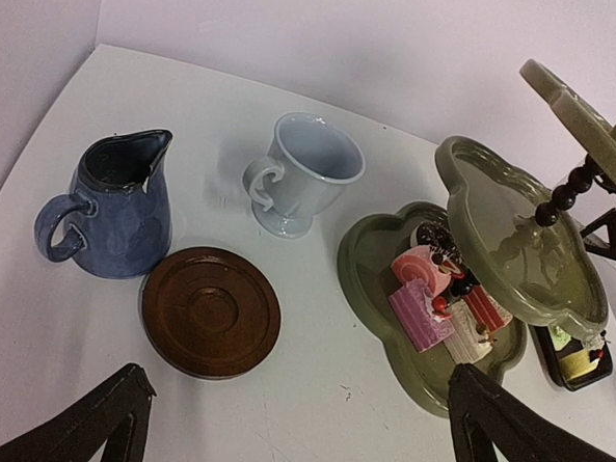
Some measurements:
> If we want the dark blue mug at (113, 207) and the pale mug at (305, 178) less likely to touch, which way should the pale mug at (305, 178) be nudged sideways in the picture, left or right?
Right.
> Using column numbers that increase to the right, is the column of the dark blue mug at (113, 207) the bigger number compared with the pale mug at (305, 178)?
No.
